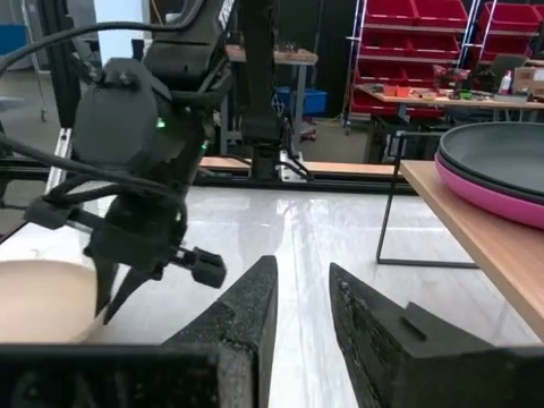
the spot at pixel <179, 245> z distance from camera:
12 in.
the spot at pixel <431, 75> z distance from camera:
144 in.
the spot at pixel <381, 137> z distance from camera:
114 in.
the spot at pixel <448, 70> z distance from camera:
118 in.
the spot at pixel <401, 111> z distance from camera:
115 in.
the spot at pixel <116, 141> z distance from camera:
10 in.
